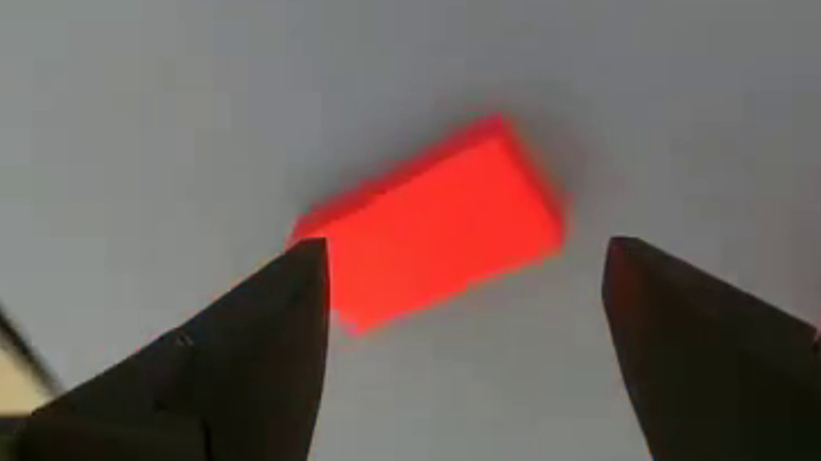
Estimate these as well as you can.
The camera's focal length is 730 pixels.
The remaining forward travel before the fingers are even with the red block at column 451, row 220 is 54 mm.
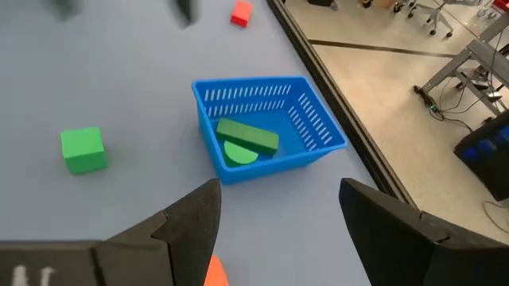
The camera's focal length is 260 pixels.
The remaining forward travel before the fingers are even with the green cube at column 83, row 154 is 102 mm.
